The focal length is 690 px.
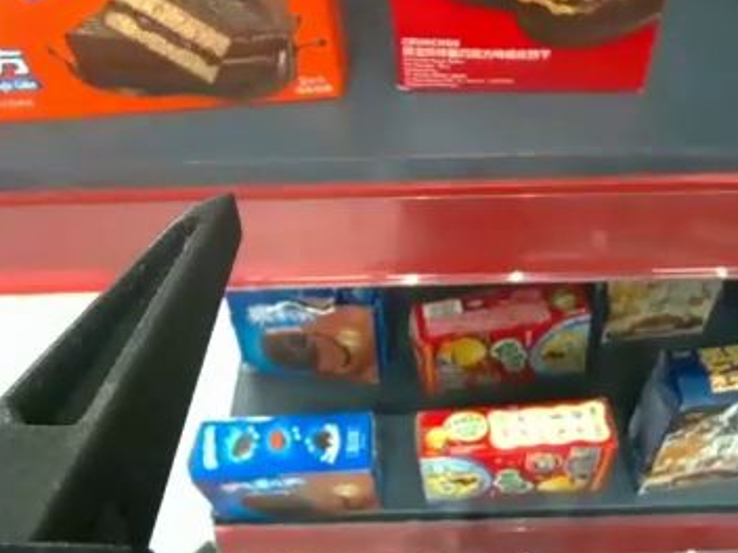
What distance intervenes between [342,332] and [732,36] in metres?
0.450

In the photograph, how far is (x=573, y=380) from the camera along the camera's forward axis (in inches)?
26.16

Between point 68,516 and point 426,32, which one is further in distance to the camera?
point 426,32

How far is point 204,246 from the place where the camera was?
0.390 ft

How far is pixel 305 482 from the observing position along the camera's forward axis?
581 millimetres

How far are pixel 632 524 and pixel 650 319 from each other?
0.625ft

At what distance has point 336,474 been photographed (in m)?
0.573

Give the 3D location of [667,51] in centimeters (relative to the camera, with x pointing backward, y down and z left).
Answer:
(-27.7, -9.6, -12.7)

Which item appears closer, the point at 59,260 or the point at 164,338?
the point at 164,338

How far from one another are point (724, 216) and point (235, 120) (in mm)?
189

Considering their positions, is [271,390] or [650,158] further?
[271,390]

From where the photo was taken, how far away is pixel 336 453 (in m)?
0.580

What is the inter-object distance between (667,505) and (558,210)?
44.0cm

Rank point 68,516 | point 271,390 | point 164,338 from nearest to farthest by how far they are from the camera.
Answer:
point 68,516 < point 164,338 < point 271,390

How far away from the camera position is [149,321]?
3.94 inches

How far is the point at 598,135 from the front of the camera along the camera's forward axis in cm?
24.8

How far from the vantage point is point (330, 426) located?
23.47 inches

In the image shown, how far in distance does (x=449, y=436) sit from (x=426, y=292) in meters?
0.164

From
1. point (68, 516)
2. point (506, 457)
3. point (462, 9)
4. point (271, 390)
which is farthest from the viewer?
point (271, 390)

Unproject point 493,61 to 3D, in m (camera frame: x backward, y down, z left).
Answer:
(-0.254, -0.081, -0.047)

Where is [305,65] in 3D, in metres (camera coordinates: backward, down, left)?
(-0.260, -0.079, 0.023)

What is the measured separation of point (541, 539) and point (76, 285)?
47.3 centimetres

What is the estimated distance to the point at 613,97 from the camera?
0.259 m
